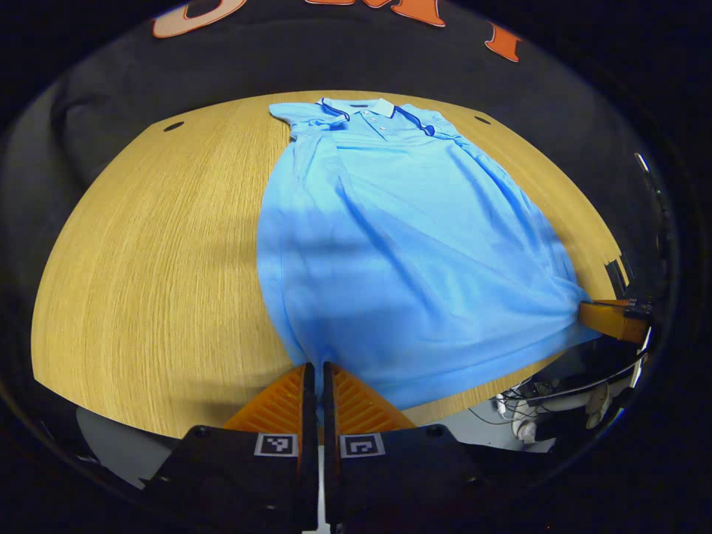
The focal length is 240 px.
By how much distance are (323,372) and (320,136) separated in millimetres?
315

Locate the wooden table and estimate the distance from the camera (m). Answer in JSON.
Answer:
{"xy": [156, 268], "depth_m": 0.163}

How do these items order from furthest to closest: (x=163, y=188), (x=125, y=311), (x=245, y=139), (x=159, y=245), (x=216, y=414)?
(x=245, y=139) > (x=163, y=188) > (x=159, y=245) > (x=125, y=311) > (x=216, y=414)

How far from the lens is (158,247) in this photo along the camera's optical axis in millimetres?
174

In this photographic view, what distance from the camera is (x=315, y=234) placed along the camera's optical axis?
0.193m

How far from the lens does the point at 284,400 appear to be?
0.093 metres

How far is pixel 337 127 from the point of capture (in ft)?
0.997

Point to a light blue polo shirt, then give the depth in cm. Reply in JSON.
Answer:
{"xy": [394, 245], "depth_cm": 18.8}

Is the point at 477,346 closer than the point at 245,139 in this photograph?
Yes

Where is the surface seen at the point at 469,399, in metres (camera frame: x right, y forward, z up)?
(0.090, 0.137, -0.109)

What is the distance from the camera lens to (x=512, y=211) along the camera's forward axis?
247 mm

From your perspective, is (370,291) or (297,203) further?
(297,203)

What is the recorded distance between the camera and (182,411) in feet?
0.344

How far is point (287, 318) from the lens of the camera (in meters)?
0.156

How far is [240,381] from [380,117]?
0.496 metres

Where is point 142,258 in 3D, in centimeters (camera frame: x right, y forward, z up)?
(-21.1, 16.5, 1.1)

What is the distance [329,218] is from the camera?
0.204 m

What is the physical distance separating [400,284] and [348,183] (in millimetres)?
129

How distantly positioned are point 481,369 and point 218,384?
19.2 cm
